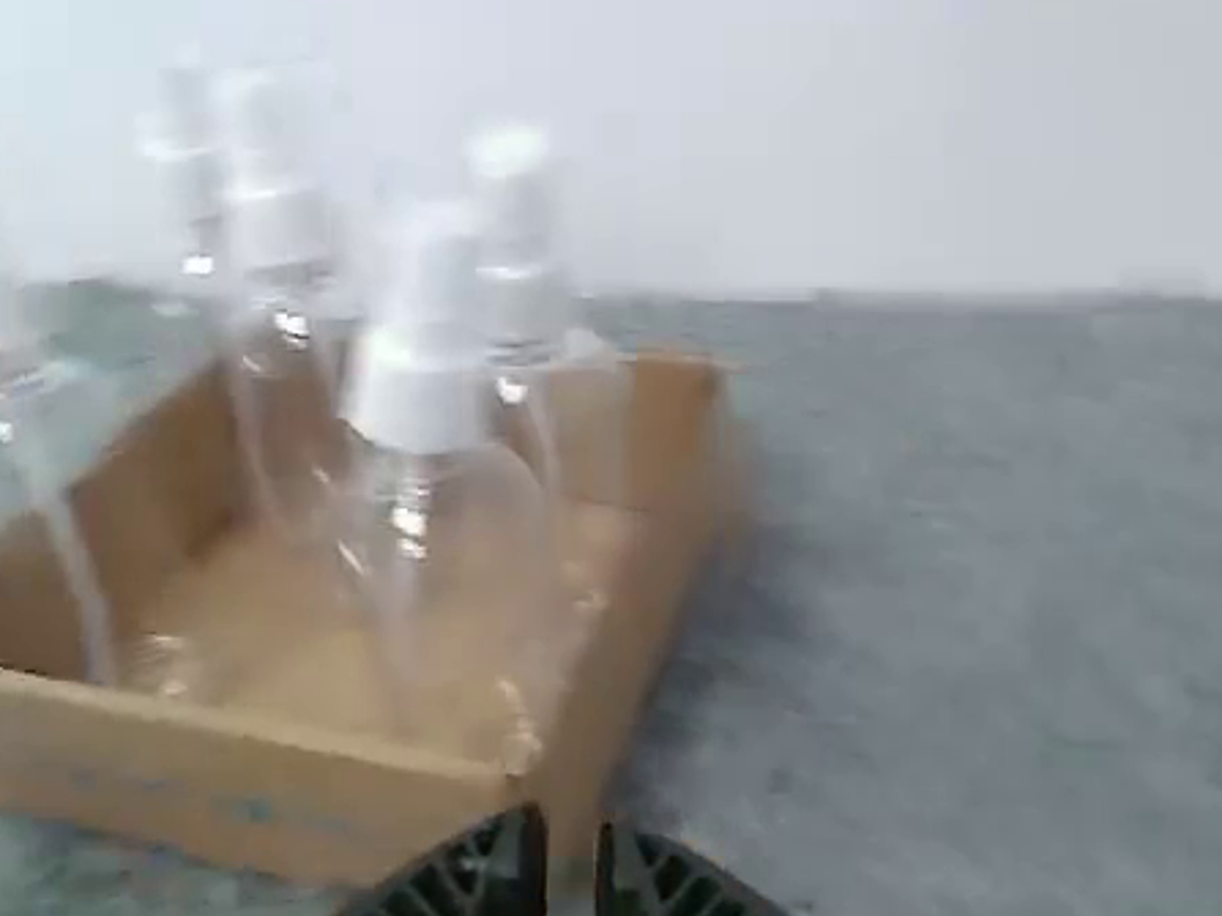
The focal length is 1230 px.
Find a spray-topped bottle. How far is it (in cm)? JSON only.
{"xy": [293, 313], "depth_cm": 31.2}
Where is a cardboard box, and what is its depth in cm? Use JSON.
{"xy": [269, 783], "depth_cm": 27.5}
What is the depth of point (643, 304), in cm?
50.7
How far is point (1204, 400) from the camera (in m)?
0.42
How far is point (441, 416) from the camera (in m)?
0.23
